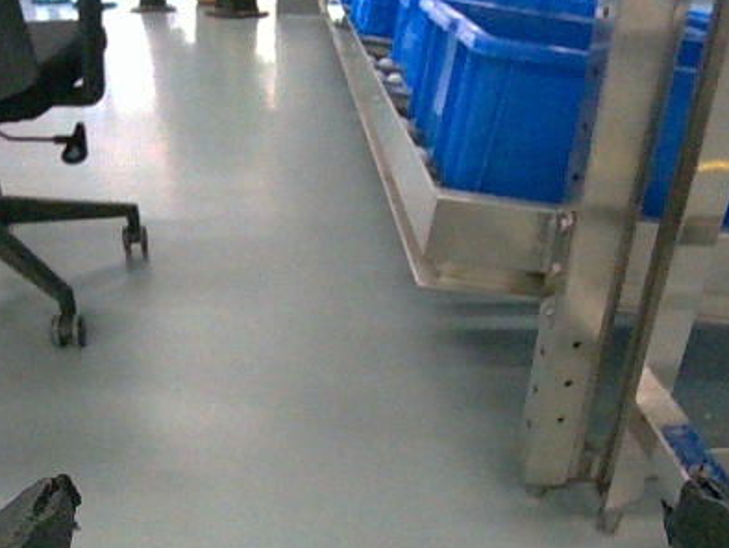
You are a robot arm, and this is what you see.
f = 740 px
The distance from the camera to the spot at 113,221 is 1643 millimetres.
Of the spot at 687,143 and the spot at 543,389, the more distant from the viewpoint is the spot at 543,389.
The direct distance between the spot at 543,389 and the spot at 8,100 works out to 848 millimetres.
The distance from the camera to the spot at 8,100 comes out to 1063 millimetres.
